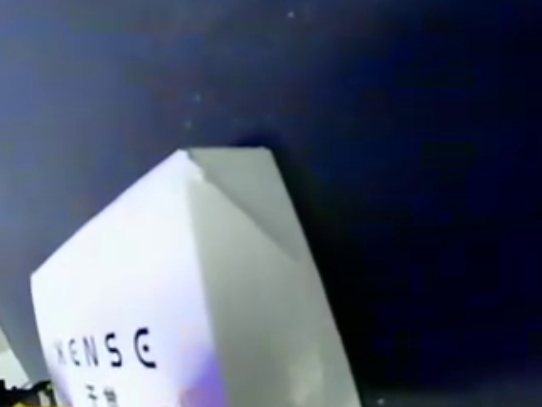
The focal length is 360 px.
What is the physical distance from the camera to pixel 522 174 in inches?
3.40

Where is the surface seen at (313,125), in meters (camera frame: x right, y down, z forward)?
(0.015, -0.027, 0.121)

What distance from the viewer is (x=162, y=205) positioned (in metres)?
0.109

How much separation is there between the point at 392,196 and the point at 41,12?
0.283 meters

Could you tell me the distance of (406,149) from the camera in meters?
0.106

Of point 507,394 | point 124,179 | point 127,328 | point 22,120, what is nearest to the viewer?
point 507,394

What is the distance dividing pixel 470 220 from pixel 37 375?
628 mm

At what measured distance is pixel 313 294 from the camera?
12.1cm

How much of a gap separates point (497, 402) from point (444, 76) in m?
0.113

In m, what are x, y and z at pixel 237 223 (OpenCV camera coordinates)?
(-0.010, 0.006, 0.107)

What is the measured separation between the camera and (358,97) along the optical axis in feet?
0.363

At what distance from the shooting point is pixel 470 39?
0.087 meters

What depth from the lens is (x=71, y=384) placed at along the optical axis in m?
0.168

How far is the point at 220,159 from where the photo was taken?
111 mm

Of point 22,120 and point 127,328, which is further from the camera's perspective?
point 22,120

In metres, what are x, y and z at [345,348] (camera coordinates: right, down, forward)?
(0.031, 0.056, 0.130)

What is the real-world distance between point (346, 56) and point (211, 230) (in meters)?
0.072

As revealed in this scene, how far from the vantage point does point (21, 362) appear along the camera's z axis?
0.512 meters

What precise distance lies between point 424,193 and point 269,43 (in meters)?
0.075

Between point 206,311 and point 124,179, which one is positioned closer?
point 206,311

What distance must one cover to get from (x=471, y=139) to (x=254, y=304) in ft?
0.278

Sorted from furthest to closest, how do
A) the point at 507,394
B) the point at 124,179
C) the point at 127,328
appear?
1. the point at 124,179
2. the point at 127,328
3. the point at 507,394
